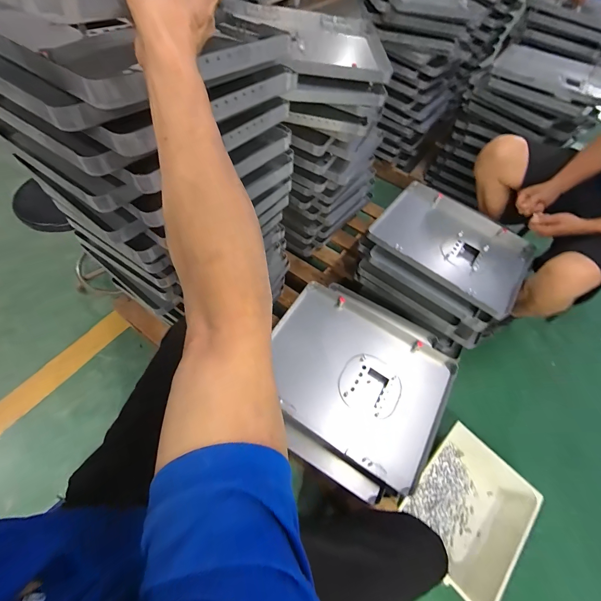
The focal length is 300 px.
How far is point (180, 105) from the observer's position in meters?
0.235

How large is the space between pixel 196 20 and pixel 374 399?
76.5 centimetres

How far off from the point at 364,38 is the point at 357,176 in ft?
1.412

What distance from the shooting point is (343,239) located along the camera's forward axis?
4.229 ft

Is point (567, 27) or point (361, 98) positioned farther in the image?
point (567, 27)

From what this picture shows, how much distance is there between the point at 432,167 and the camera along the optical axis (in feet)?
4.953

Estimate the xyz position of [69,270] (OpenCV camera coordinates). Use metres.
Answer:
(-1.009, -0.136, 1.335)

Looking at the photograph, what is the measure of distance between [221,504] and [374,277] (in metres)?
0.872

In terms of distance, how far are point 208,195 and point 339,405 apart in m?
0.640

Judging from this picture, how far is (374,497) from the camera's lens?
2.233 ft

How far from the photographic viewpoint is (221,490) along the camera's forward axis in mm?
161

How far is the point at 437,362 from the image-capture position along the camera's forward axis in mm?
817

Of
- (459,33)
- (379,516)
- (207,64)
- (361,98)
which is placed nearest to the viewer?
(207,64)

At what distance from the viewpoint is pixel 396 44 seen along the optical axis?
1161 mm

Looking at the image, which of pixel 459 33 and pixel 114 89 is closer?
pixel 114 89

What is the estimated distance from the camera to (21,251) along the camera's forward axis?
134.8 cm

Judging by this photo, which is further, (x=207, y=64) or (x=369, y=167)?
(x=369, y=167)

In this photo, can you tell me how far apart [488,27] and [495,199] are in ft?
3.886

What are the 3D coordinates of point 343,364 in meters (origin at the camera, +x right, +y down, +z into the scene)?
(0.116, 0.166, 0.804)

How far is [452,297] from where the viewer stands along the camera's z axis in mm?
869

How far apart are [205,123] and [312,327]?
672 millimetres

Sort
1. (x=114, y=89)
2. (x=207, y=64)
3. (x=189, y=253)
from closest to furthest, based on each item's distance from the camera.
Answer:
1. (x=189, y=253)
2. (x=114, y=89)
3. (x=207, y=64)

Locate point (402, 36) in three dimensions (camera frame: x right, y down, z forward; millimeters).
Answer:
(404, -1040, 1136)
